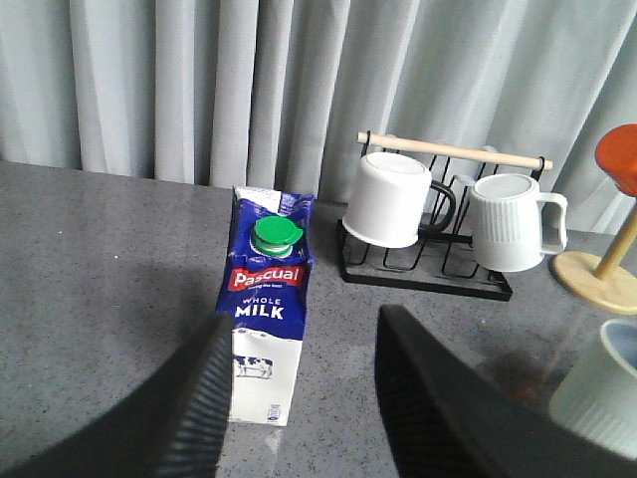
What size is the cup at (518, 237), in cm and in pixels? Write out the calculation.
Physical size: about 11.8 cm
Edge pixels: (518, 174), (518, 271)
Size in pixels = 271 - 174 = 97 px
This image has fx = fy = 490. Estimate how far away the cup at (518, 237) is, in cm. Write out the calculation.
Distance from the camera = focal length * physical size / size in pixels = 490 * 11.8 / 97 = 59.6 cm
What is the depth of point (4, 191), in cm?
66.3
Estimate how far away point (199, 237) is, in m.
0.654
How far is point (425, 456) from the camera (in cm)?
8.2
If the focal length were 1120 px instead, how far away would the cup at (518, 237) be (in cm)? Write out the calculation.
Distance from the camera = focal length * physical size / size in pixels = 1120 * 11.8 / 97 = 136.2 cm
